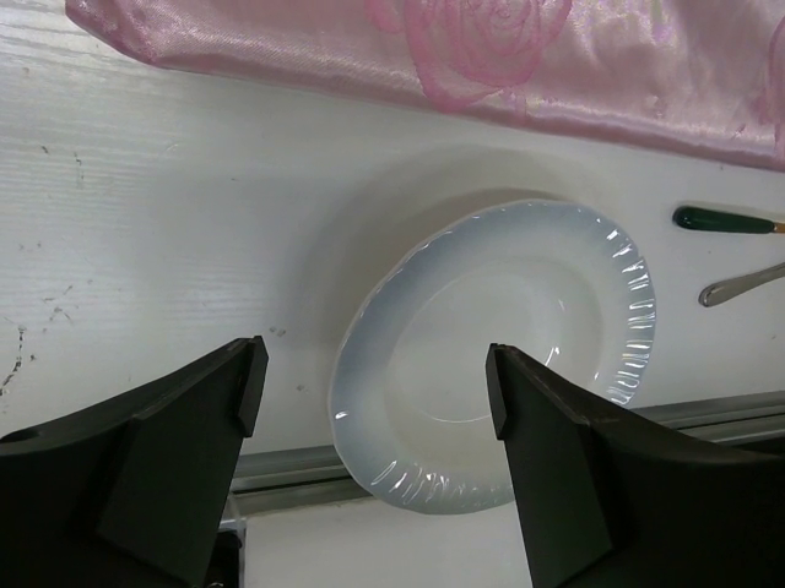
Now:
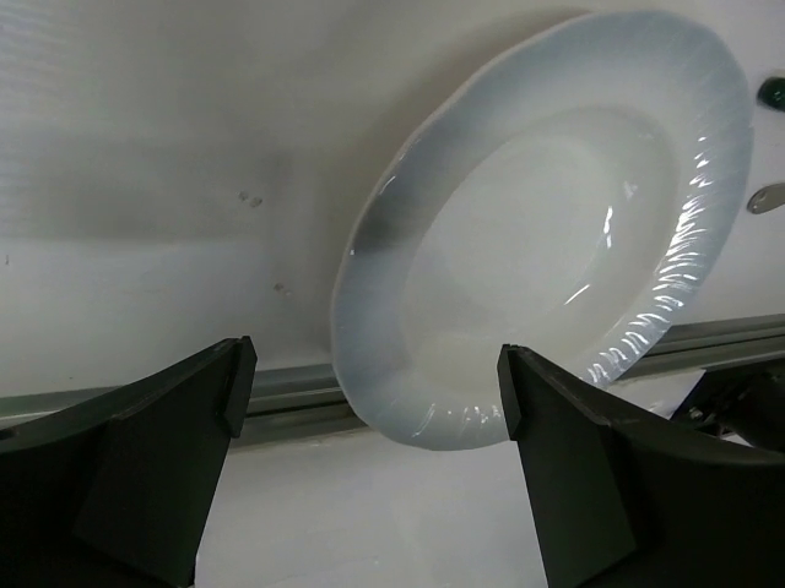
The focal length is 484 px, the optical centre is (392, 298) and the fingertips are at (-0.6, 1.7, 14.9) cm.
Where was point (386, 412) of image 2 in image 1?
[379, 478]
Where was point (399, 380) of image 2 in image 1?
[389, 453]
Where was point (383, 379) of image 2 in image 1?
[374, 451]
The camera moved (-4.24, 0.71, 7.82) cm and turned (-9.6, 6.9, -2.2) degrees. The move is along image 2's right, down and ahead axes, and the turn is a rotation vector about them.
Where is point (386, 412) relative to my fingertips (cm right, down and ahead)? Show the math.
In image 1: (379, 478)
Lens distortion: small
Without the rotation = (379, 478) rotated by (9.6, -6.9, 2.2) degrees = (317, 390)
Parallax in x = 317 - 386 = -69 px
Pixels from centre = 317 - 392 = -75 px
Depth = (focal length * move right - pixels from centre * move ahead) / parallax = (484 * (-4.24) - (-75) * 7.82) / (-69) = (-2052.16 - (-586.5)) / (-69) = -1465.66 / (-69) = 21.2 cm
Right of the camera = (x - centre x) * depth / focal length = (386 - 392) * 21.2 / 484 = -0.3 cm
Down from the camera = (y - centre y) * depth / focal length = (412 - 298) * 21.2 / 484 = 5.0 cm
From the fingertips = (right, down, depth) - fingertips = (-0.3, 5.0, 21.2) - (-0.6, 1.7, 14.9) = (0.3, 3.3, 6.3) cm
Between the fingers? no
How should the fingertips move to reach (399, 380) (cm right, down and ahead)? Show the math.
In image 1: (389, 453)
Lens distortion: small
Without the rotation = (389, 453) rotated by (9.6, -6.9, 2.2) degrees = (327, 367)
Parallax in x = 327 - 399 = -72 px
Pixels from centre = 327 - 392 = -65 px
Depth = (focal length * move right - pixels from centre * move ahead) / parallax = (484 * (-4.24) - (-65) * 7.82) / (-72) = (-2052.16 - (-508.3)) / (-72) = -1543.86 / (-72) = 21.4 cm
Right of the camera = (x - centre x) * depth / focal length = (399 - 392) * 21.4 / 484 = 0.3 cm
Down from the camera = (y - centre y) * depth / focal length = (380 - 298) * 21.4 / 484 = 3.6 cm
From the fingertips = (right, down, depth) - fingertips = (0.3, 3.6, 21.4) - (-0.6, 1.7, 14.9) = (0.9, 1.9, 6.5) cm
Between the fingers? no
